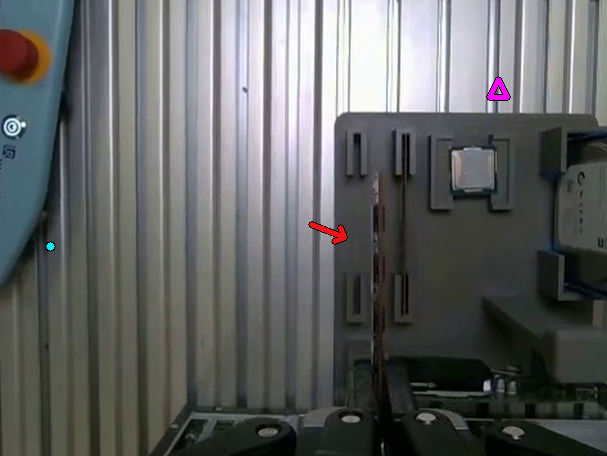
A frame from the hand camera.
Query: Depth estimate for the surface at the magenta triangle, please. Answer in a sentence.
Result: Its depth is about 38.4 cm.
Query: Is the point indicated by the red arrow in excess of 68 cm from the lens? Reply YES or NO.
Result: NO
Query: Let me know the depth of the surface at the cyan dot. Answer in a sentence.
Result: It's about 41.3 cm away.
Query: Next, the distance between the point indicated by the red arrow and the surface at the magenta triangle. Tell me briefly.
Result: approx 16.7 cm
